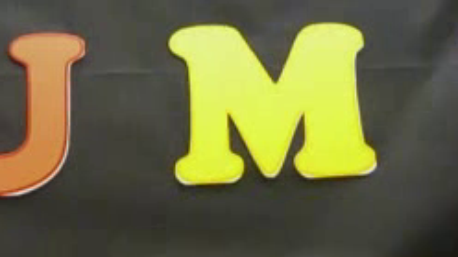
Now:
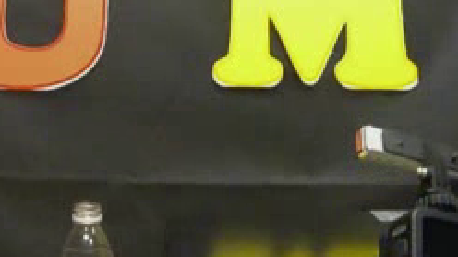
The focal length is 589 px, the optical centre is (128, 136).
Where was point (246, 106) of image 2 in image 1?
[209, 202]
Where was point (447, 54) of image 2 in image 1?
[403, 135]
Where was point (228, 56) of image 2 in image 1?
[189, 155]
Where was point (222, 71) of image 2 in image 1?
[184, 170]
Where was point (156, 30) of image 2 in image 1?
[117, 133]
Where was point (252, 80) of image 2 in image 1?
[214, 177]
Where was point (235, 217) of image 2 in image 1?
out of view
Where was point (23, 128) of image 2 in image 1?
out of view
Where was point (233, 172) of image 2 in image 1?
out of view
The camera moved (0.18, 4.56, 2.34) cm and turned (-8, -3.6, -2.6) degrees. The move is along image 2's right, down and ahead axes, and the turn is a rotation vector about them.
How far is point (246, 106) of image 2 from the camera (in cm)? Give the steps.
In image 1: (209, 202)
Lens distortion: too large to triangulate
Estimated depth ≈ 87.2 cm
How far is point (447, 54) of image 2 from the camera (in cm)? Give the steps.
In image 1: (403, 135)
Lens distortion: too large to triangulate
Estimated depth ≈ 84.0 cm
